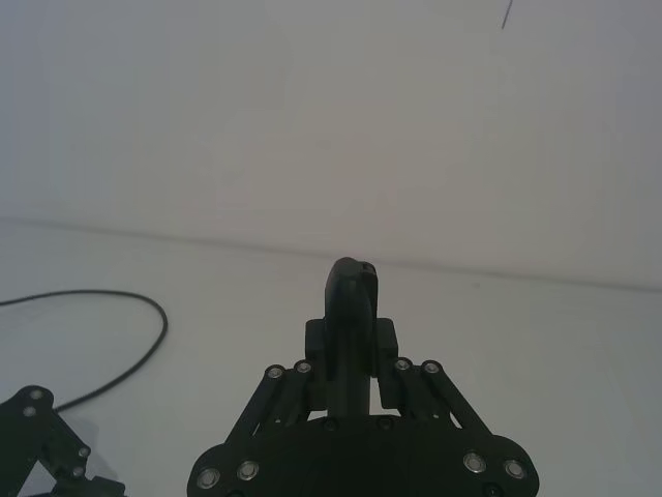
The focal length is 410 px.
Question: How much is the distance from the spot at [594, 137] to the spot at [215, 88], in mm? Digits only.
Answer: 487

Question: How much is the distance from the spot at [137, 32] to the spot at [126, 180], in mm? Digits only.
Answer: 218

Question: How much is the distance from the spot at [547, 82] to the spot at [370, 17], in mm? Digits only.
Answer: 222

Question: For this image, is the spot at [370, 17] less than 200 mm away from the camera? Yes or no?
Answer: No

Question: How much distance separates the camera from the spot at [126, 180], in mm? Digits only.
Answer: 644

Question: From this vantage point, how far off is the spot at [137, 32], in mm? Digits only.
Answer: 546

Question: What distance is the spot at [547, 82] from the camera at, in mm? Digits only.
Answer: 474

